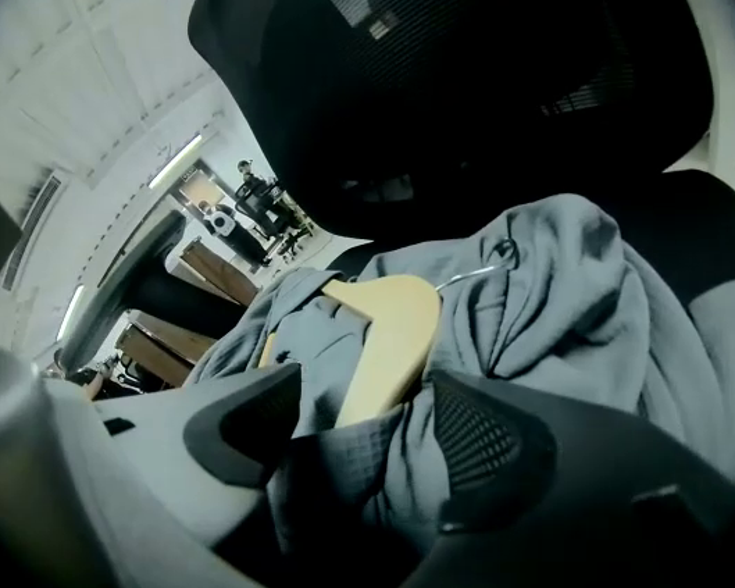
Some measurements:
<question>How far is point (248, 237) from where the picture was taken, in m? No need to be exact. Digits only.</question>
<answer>3.2</answer>
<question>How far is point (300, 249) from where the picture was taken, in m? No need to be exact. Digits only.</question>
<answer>2.6</answer>
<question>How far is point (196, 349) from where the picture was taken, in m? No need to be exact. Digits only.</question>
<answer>1.6</answer>
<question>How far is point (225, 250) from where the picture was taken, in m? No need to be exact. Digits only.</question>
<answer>3.6</answer>
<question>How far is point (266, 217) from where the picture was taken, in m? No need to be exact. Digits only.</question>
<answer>2.3</answer>
